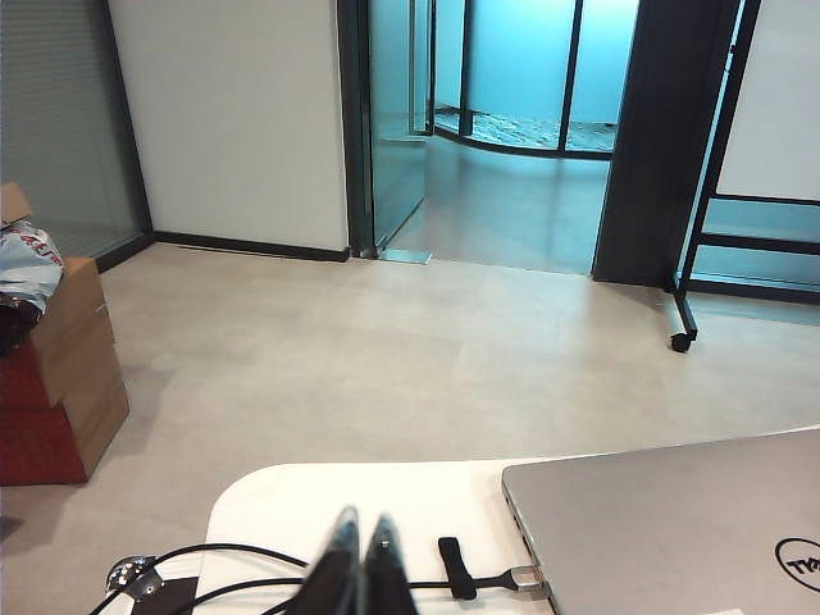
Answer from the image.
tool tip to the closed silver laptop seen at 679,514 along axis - 21.1 cm
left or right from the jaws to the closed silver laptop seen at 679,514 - right
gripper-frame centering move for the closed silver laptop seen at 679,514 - right by 17.9 cm, down by 22.8 cm
